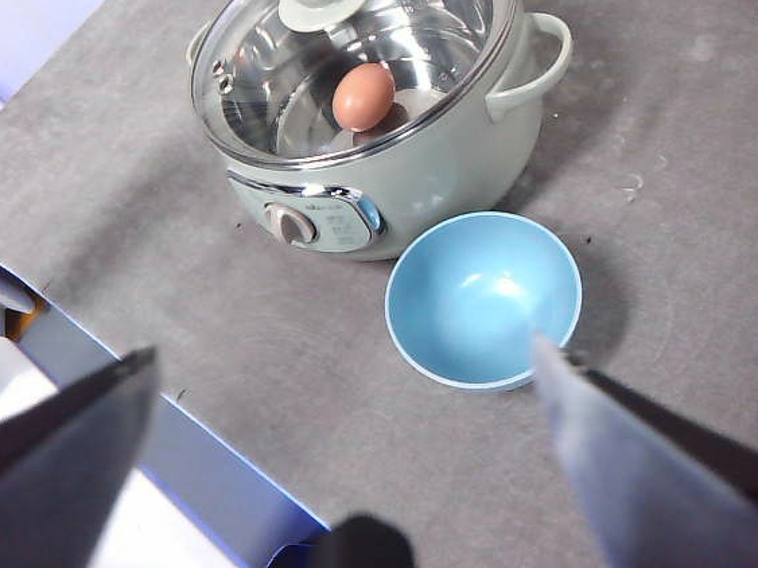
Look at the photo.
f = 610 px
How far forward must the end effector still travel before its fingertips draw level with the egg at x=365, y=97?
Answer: Around 34.9 cm
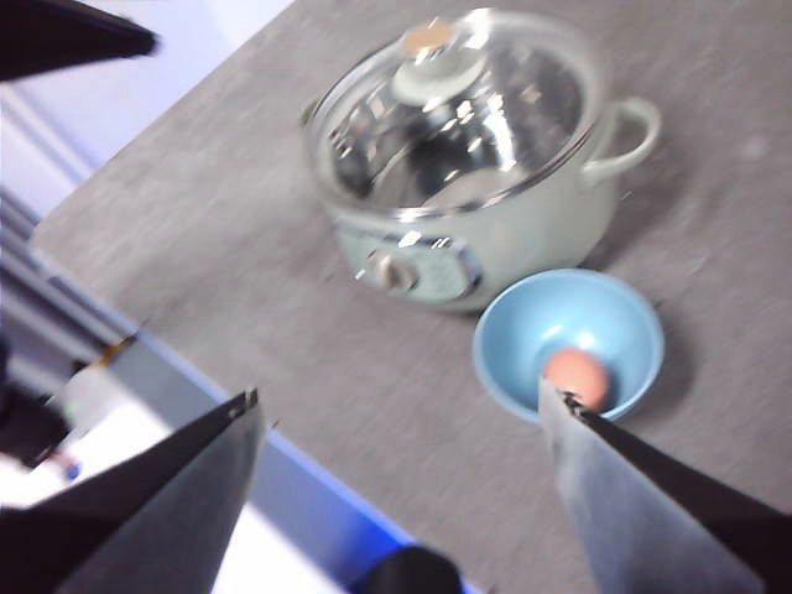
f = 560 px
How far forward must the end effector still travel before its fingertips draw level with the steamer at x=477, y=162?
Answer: Around 43.1 cm
